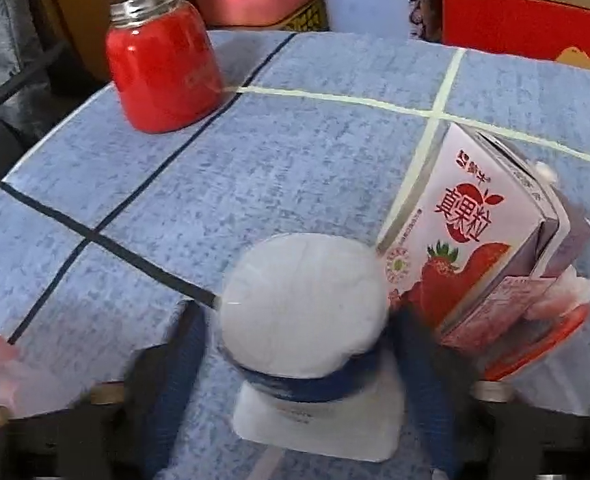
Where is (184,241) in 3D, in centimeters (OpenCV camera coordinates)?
(-5.8, 0.1, 21.8)

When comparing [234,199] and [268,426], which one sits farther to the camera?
[234,199]

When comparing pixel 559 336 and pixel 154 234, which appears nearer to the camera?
pixel 559 336

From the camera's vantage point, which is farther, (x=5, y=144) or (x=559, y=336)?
(x=5, y=144)

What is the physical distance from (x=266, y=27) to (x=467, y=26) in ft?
1.110

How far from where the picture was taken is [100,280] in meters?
0.209

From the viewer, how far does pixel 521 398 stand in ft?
0.246

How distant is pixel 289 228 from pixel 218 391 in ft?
0.292

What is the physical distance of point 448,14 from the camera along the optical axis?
560 millimetres

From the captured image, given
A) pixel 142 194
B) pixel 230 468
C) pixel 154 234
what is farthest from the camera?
pixel 142 194

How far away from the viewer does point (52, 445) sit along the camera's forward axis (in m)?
0.064

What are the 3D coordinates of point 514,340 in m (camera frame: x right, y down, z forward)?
(0.085, 0.040, 0.145)

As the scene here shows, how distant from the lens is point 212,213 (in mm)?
229

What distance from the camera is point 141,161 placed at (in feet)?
0.909

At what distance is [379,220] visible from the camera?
20.4cm

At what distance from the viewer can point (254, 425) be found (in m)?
0.149

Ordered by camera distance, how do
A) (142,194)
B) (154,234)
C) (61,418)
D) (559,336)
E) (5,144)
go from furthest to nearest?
(5,144)
(142,194)
(154,234)
(559,336)
(61,418)

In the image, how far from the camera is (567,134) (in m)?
0.220

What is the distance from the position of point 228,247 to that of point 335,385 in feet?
0.391

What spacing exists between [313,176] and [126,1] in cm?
18.2

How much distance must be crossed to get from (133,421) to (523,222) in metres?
0.104

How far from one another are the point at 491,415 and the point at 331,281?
57mm

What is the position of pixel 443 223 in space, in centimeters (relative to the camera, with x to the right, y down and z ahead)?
(4.9, -0.5, 13.3)
